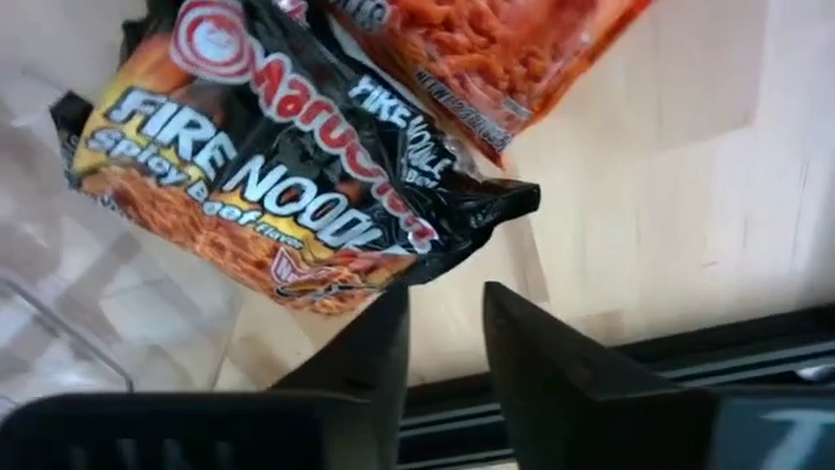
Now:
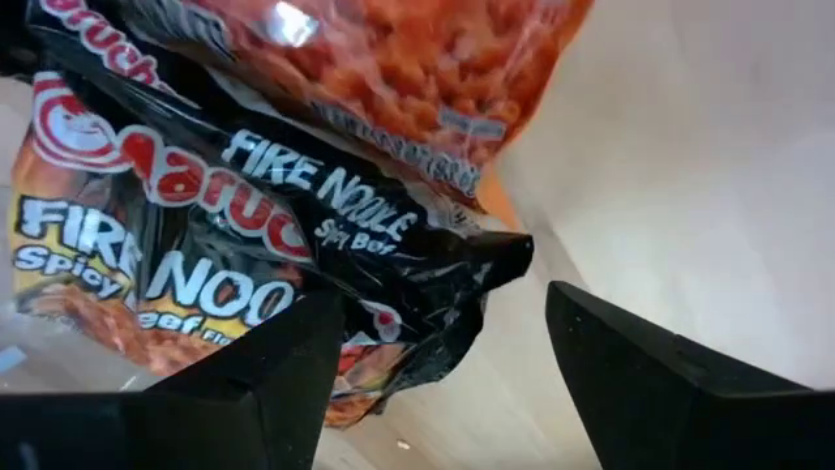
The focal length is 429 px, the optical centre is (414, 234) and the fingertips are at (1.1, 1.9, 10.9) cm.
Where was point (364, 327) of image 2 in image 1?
[400, 240]
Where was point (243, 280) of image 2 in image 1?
[309, 187]
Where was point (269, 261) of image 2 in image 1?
[337, 176]
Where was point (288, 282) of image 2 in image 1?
[345, 195]
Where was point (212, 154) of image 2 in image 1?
[330, 87]
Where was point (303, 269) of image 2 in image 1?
[362, 187]
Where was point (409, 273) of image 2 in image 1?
[448, 203]
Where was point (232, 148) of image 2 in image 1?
[359, 87]
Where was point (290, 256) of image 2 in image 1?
[358, 175]
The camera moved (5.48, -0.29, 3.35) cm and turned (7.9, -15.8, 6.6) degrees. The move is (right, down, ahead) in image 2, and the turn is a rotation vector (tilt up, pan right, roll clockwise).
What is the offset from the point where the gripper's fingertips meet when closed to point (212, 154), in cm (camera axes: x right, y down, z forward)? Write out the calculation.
In image 1: (330, 87)
Lens distortion: small
Without the rotation = (330, 87) rotated by (-7.9, 15.8, -6.6) degrees = (438, 156)
Shift in x = 438 − 212 = 226 px
Pixels from centre = 438 − 414 = 24 px
Depth = (focal length × move right − pixels from centre × move ahead) ÷ shift = (429 × 5.48 − 24 × 3.35) ÷ 226 = (2350.92 − 80.4) ÷ 226 = 2270.52 ÷ 226 = 10.0 cm
Right of the camera = (x − centre x) × depth ÷ focal length = (212 − 414) × 10.0 ÷ 429 = -4.7 cm
Down from the camera = (y − centre y) × depth ÷ focal length = (154 − 234) × 10.0 ÷ 429 = -1.9 cm
Offset = (right, down, depth) − fingertips = (-4.7, -1.9, 10.0) − (1.1, 1.9, 10.9) = (-5.8, -3.8, -0.9) cm
Between the fingers? no
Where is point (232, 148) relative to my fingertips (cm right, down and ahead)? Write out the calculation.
In image 1: (359, 87)
Lens distortion: small
Without the rotation = (359, 87) rotated by (-7.9, 15.8, -6.6) degrees = (465, 151)
Shift in x = 465 − 232 = 233 px
Pixels from centre = 465 − 414 = 51 px
Depth = (focal length × move right − pixels from centre × move ahead) ÷ shift = (429 × 5.48 − 51 × 3.35) ÷ 233 = (2350.92 − 170.85) ÷ 233 = 2180.07 ÷ 233 = 9.4 cm
Right of the camera = (x − centre x) × depth ÷ focal length = (232 − 414) × 9.4 ÷ 429 = -4.0 cm
Down from the camera = (y − centre y) × depth ÷ focal length = (148 − 234) × 9.4 ÷ 429 = -1.9 cm
Offset = (right, down, depth) − fingertips = (-4.0, -1.9, 9.4) − (1.1, 1.9, 10.9) = (-5.1, -3.8, -1.5) cm
Between the fingers? no
